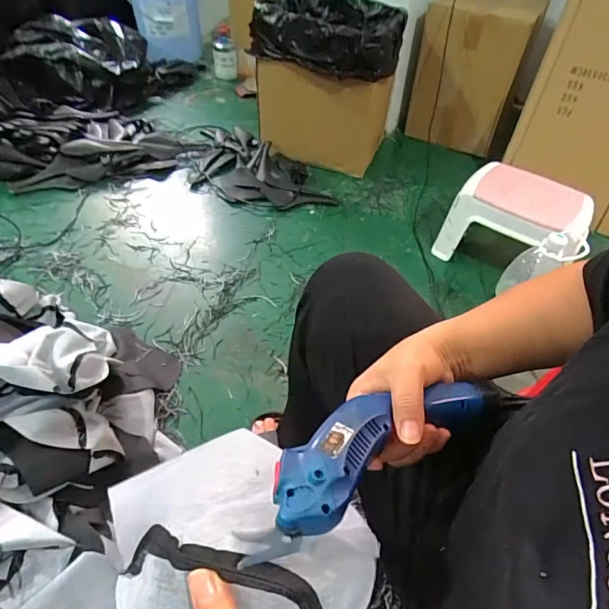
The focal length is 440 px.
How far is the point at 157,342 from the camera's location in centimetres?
94.8

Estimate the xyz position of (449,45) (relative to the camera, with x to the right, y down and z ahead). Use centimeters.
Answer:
(45.7, -81.8, 137.2)

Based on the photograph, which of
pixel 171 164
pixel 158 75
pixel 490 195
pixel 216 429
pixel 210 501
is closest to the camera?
pixel 210 501

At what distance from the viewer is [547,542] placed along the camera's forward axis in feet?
0.727

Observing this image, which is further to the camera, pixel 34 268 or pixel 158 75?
pixel 158 75

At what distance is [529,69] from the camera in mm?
1345

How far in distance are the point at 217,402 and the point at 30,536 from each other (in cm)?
35.7

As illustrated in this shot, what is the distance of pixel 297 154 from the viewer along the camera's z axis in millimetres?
1410

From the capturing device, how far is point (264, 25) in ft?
3.669

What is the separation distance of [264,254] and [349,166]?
0.557 m

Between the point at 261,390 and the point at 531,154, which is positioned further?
the point at 531,154

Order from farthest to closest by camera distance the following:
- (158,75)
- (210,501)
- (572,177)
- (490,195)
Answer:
(158,75) → (572,177) → (490,195) → (210,501)

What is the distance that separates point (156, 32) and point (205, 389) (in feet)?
4.774

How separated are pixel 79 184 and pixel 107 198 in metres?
0.099

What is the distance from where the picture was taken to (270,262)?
1.135 metres

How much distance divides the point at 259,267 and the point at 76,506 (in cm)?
63.2

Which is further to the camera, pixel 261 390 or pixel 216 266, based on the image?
pixel 216 266

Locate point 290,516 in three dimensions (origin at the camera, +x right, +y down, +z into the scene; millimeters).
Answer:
(-8, 118, 248)

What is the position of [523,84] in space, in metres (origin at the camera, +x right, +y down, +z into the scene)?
(0.690, -0.693, 1.368)

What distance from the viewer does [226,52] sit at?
1727 millimetres

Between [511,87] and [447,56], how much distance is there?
0.223m

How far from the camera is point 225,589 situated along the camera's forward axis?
0.231 metres

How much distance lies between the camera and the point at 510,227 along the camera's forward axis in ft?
3.336
